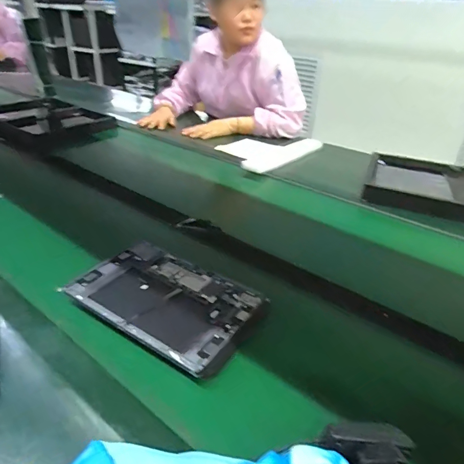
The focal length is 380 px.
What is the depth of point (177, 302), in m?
0.54
